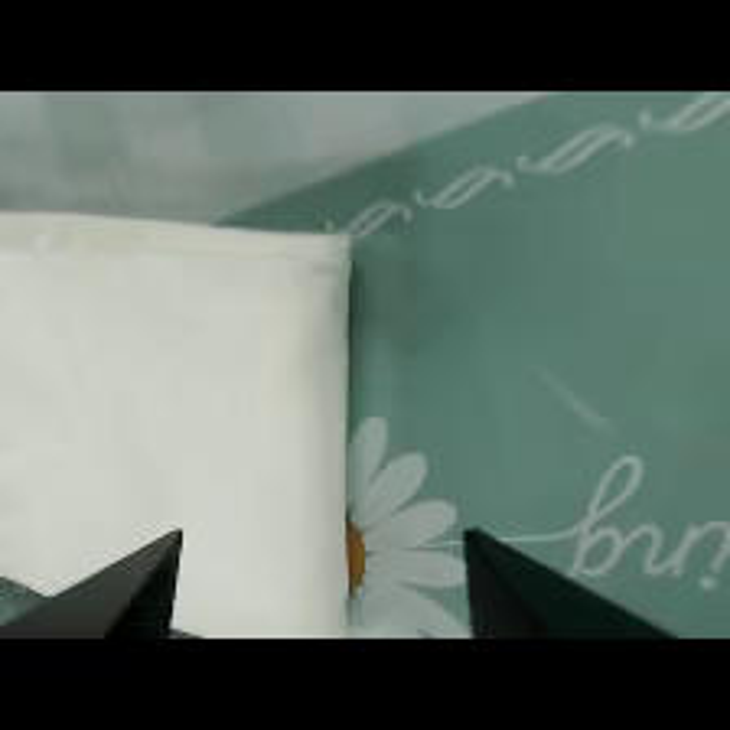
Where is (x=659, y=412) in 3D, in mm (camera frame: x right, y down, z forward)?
(97, 2, 213)

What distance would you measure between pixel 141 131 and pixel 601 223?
189 millimetres

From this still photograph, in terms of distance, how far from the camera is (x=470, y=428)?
24.6 cm

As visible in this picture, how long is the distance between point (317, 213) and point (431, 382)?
0.241ft

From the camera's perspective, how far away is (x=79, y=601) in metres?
0.145

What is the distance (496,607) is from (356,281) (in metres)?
0.130

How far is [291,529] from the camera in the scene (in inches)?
10.95

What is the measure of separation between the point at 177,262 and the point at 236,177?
0.130ft

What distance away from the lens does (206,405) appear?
28.7cm

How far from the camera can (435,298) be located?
24.7 centimetres

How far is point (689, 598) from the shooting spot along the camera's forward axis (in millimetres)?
222

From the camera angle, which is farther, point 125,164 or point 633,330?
point 125,164

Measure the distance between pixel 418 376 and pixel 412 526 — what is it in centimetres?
5.5

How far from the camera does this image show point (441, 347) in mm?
249

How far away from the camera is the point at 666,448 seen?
0.213 metres

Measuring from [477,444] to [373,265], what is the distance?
2.78 inches

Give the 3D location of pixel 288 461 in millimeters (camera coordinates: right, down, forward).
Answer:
(-10, 20, 272)

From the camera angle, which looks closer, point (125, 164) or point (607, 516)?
point (607, 516)

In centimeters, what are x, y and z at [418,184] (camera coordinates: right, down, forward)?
(3.3, -7.2, 24.1)

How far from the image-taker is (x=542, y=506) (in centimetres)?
24.0
